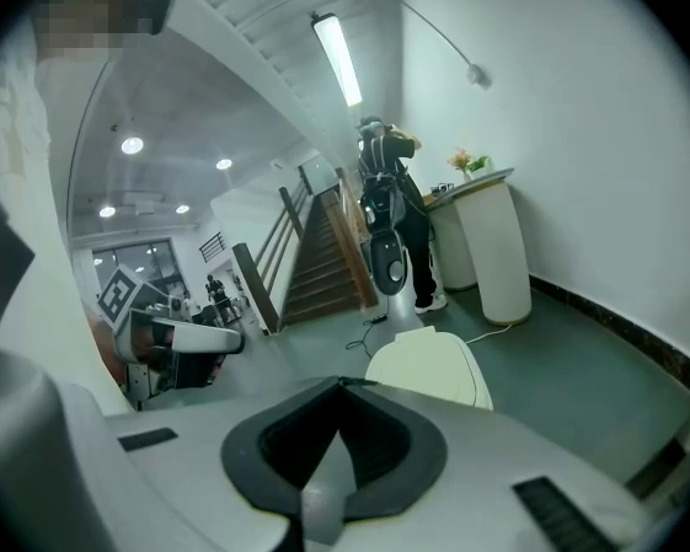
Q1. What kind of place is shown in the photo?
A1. An indoor lobby with a staircase

Q2. Could you check which is nearer to the camera, the spot at 427,366 or the spot at 246,268?
A2. spot at 427,366

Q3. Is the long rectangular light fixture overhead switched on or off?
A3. The long light fixture is switched on.

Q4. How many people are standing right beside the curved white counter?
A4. There is one person standing beside the counter.

Q5. Measure how far the spot at 311,396 and the spot at 427,366 are from each other. Report lengths in metres. A rough figure will do. Digits only.
A5. 0.3

Q6. In this photo, does the spot at 391,218 lie less than 0.5 m from the point the shot was taken from?
A6. no

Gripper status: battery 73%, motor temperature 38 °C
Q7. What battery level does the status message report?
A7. The battery level is 73%.

